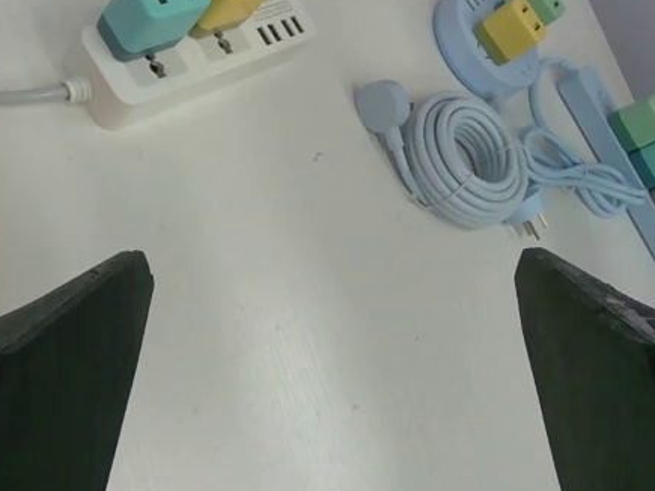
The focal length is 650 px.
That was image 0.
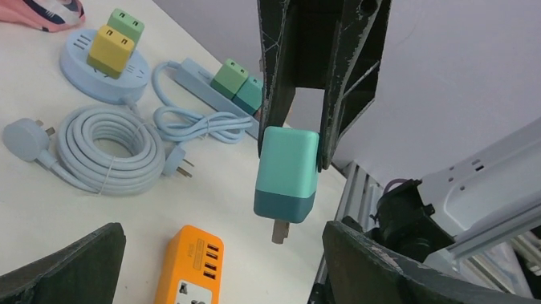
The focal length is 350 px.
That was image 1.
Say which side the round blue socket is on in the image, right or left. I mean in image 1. left
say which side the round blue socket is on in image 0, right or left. right
